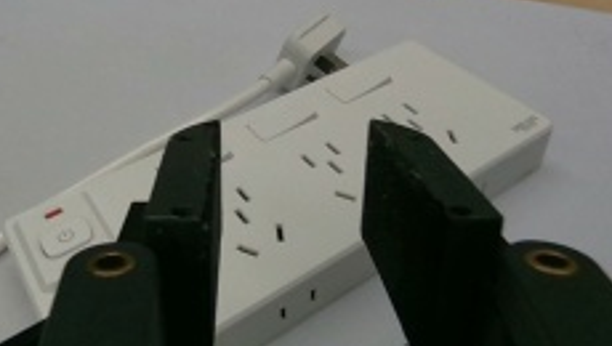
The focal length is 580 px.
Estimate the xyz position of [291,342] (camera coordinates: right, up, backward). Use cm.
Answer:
(-0.6, -5.8, -20.6)

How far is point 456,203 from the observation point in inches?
3.06

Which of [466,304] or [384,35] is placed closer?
[466,304]

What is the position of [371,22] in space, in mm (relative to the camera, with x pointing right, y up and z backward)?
(39, 93, -357)

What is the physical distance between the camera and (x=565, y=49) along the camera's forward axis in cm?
33.8

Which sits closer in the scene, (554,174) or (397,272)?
(397,272)

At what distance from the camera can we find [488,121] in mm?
253

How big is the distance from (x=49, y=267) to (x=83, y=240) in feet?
0.048

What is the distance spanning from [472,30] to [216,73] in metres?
0.156

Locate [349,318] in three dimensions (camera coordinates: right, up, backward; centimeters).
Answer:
(1.5, -5.1, -21.3)

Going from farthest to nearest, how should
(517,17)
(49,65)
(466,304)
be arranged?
(517,17), (49,65), (466,304)

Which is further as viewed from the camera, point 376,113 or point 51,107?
point 51,107

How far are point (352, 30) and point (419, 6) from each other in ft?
0.173

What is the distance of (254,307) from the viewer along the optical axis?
7.38 inches

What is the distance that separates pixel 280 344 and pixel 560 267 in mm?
146

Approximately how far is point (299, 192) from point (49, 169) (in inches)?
4.90

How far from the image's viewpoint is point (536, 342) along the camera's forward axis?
63 millimetres

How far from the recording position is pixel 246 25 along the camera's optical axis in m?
0.354

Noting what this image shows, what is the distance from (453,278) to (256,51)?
0.273 m

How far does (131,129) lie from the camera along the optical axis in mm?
282

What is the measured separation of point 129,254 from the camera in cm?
7.0

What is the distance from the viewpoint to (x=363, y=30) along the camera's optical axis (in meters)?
0.350

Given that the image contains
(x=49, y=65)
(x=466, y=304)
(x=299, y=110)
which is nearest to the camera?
(x=466, y=304)
